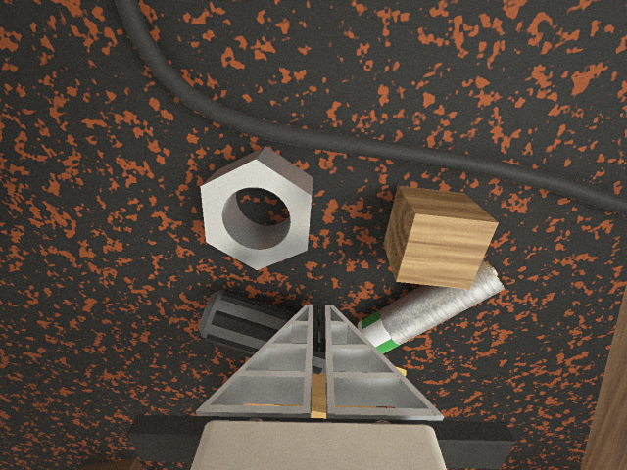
Okay, the screwdriver near [249, 325] versus the cube near [437, 237]: which one's closer to the camera? cube
distance from pixel [152, 59] to the cube near [437, 237]? Answer in cm. Number only. 11.1
What is the distance between the camera and the nut near [249, 233]? Answer in cm. Number only. 12.6
Looking at this photo, would you say the battery near [426, 309] is nearer to the camera than pixel [545, 119]? no
